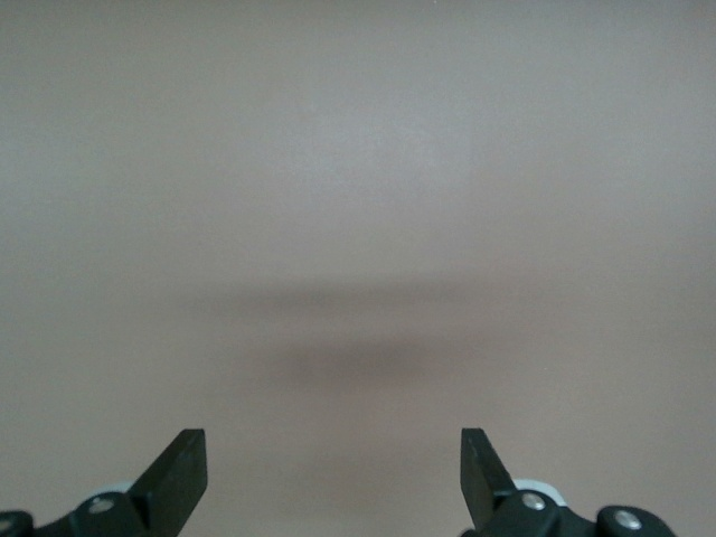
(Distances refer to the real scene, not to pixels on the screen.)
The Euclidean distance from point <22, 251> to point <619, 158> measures 70.8 cm.
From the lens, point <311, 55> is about 47.8 cm away.
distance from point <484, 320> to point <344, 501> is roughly 29.8 cm
